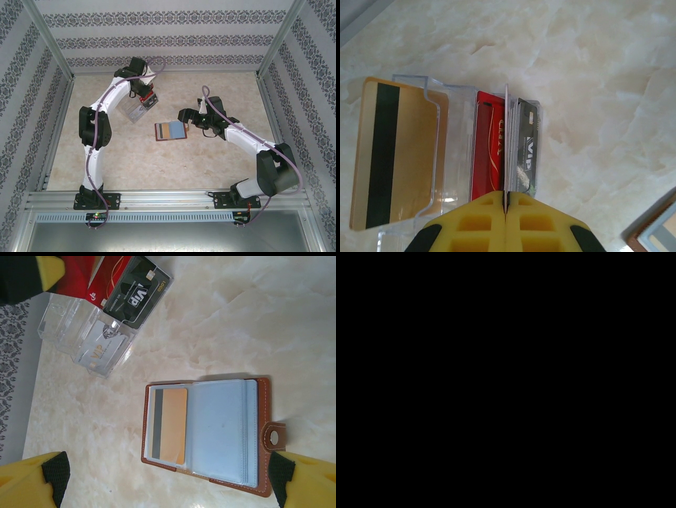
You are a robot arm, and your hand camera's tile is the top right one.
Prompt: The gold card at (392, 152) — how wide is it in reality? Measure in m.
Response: The gold card at (392, 152): about 0.054 m.

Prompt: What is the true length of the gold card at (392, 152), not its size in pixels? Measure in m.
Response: I'd say 0.086 m.

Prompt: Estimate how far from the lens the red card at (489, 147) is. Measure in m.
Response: Somewhere near 0.160 m.

